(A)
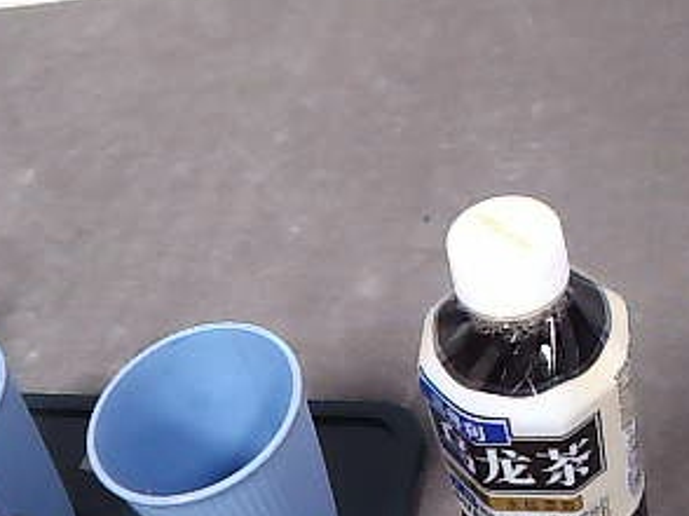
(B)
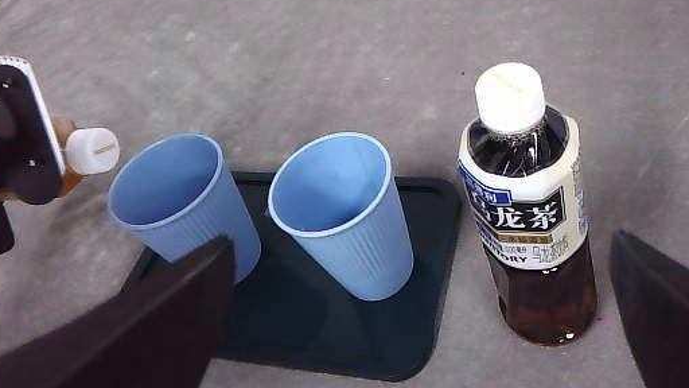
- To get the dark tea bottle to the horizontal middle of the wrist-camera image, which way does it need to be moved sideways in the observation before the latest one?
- left
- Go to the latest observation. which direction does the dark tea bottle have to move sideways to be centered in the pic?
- left
